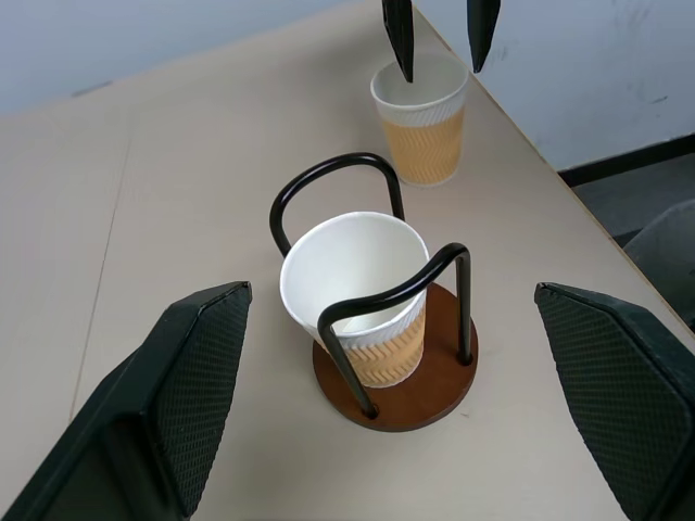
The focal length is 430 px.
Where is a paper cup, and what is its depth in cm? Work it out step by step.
Position in the image: (420, 113)
Edges: (382, 119), (463, 119)
Span in pixels = 463 - 382 = 81 px
Physical span ≈ 6.0 cm
Depth = focal length × physical span / span in pixels = 430 × 6.0 / 81 = 31.9 cm
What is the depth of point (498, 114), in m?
0.40
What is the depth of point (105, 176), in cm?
47.6
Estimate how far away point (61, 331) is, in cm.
35.1
